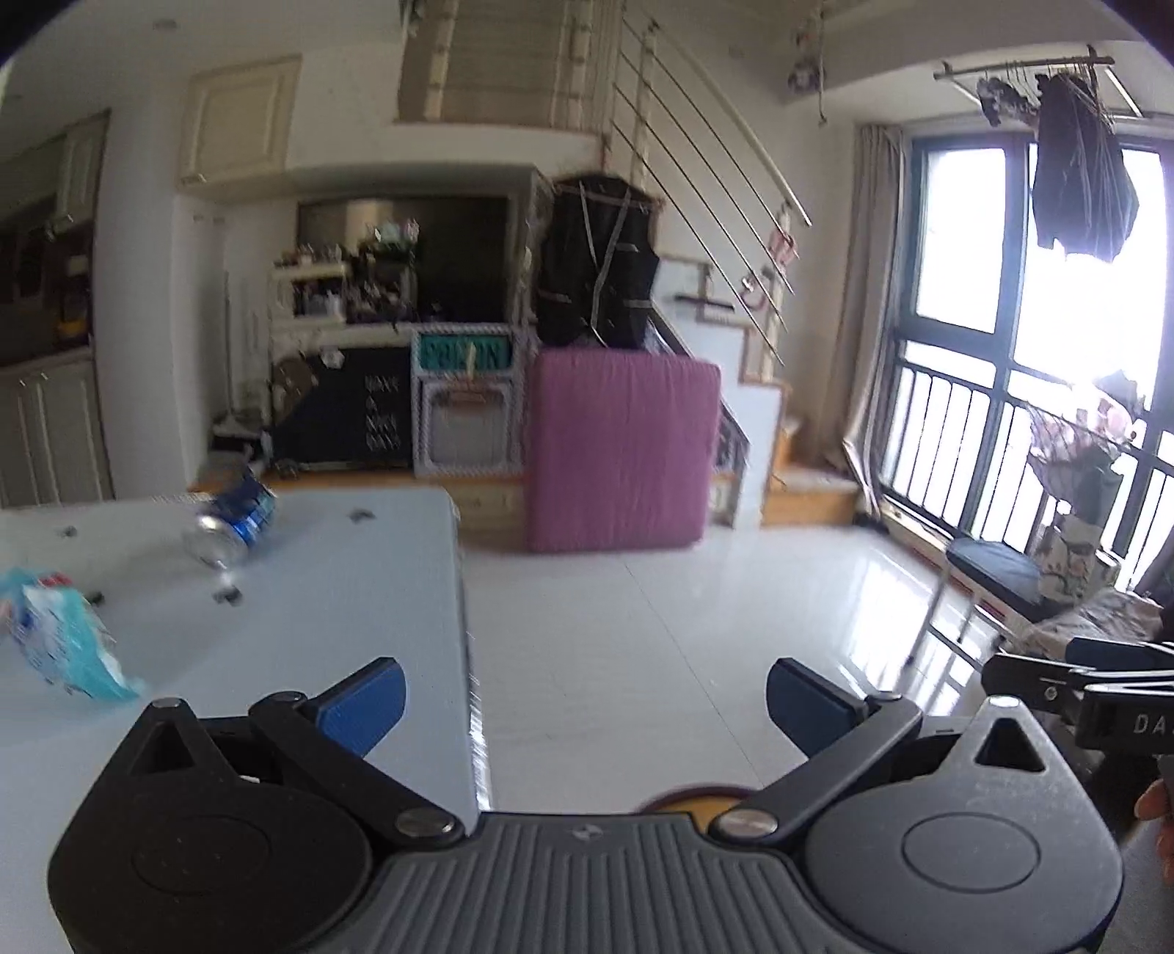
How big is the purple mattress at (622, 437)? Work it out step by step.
Actual span ≈ 75.4 cm
Edge pixels: (619, 549), (625, 352)
Span in pixels = √((625 - 619)² + (549 - 352)²) = 197 px
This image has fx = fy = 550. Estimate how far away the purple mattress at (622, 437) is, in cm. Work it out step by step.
Distance from the camera = focal length × actual span / span in pixels = 550 × 75.4 / 197 = 210.5 cm
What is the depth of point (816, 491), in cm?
251.9
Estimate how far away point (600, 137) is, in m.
1.640
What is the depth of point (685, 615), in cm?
181.6
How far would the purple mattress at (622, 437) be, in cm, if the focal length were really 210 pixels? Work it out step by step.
Distance from the camera = focal length × actual span / span in pixels = 210 × 75.4 / 197 = 80.4 cm
